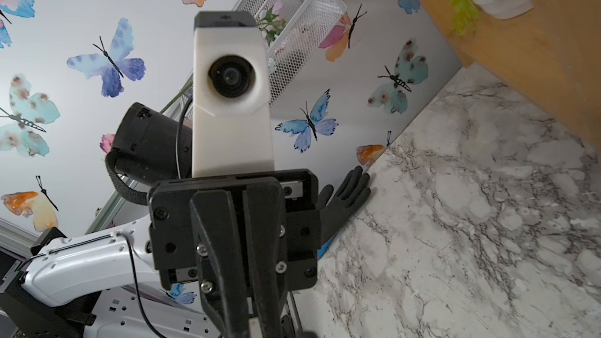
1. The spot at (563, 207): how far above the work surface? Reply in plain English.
It's 0 millimeters up.
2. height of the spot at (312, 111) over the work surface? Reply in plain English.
Its height is 150 millimeters.
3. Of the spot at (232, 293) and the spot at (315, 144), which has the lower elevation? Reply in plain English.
The spot at (315, 144) is lower.
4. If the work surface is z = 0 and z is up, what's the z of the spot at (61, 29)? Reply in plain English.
It's 603 millimeters up.
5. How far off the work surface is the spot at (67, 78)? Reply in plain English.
It's 560 millimeters up.
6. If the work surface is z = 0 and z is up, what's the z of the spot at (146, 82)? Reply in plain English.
It's 448 millimeters up.
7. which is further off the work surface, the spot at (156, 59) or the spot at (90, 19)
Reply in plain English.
It's the spot at (90, 19).
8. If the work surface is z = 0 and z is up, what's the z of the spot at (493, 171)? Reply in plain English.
It's 0 millimeters up.
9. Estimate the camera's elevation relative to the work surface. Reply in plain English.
It's 399 millimeters up.
